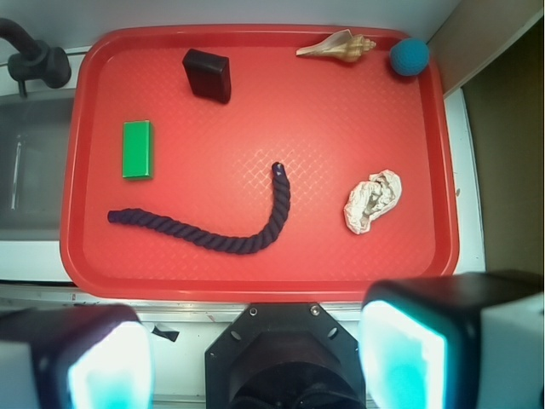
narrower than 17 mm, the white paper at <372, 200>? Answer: no
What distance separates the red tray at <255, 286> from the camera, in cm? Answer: 27.3
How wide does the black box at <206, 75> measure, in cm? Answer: 4.5
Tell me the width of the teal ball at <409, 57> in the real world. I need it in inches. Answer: 1.8
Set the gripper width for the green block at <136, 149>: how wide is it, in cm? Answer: 3.0
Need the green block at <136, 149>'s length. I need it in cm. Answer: 6.1
